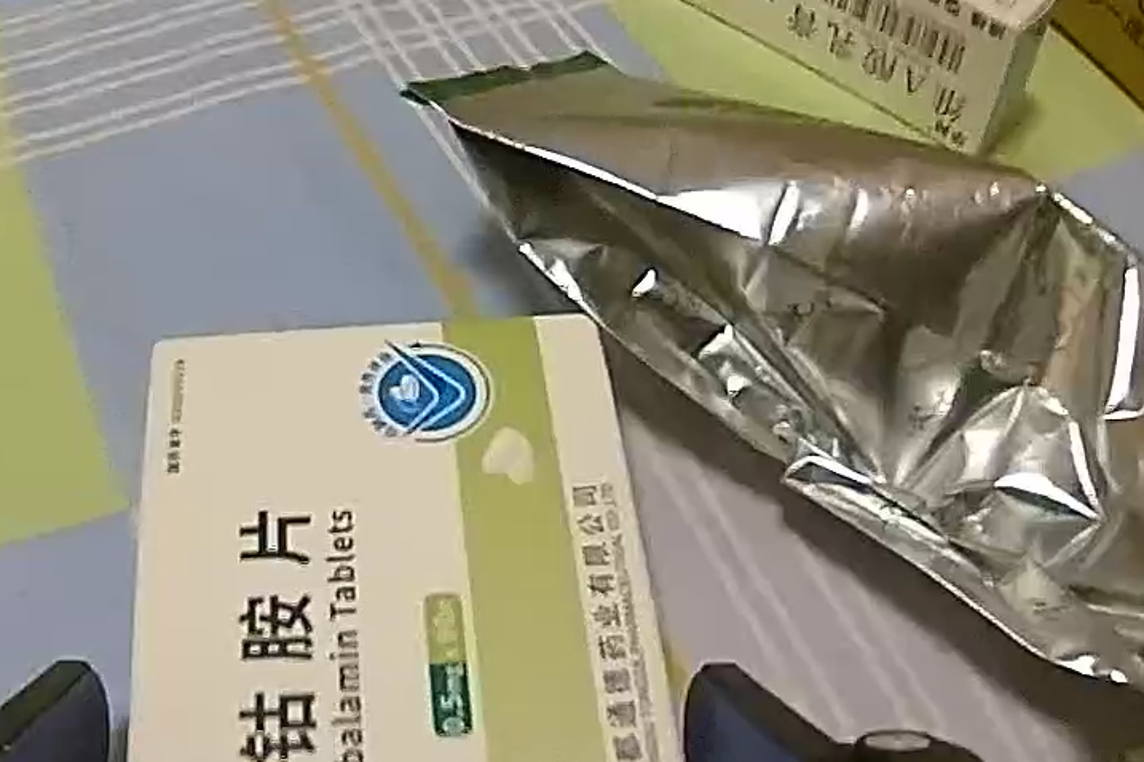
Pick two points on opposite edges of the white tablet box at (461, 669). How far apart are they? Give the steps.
Real size ≈ 6.4 cm
Edges: (130, 688), (662, 659)
Size in the image = sqrt((662 - 130)^2 + (688 - 659)^2) = 533 px
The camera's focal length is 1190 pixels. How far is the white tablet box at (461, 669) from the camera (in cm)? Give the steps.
Distance from the camera = focal length * real size / size in the image = 1190 * 6.4 / 533 = 14.3 cm
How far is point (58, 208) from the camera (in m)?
0.241
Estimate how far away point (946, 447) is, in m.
0.166
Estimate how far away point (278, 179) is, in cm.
24.5
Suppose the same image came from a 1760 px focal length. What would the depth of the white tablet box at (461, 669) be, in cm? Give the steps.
Distance from the camera = focal length * real size / size in the image = 1760 * 6.4 / 533 = 21.1 cm
